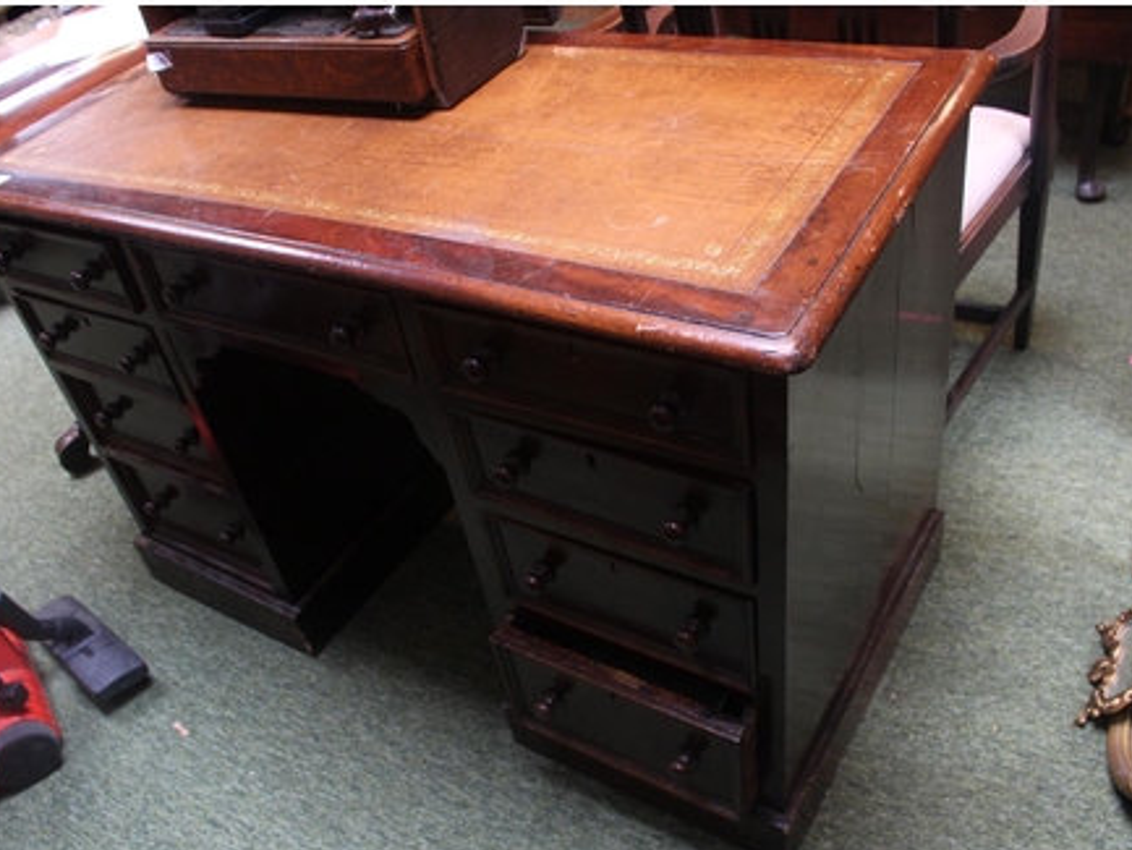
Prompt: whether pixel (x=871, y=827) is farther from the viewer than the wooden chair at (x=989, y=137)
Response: nope

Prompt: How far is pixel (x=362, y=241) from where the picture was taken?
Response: 1.48 meters

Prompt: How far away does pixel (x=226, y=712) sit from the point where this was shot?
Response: 2.12 meters

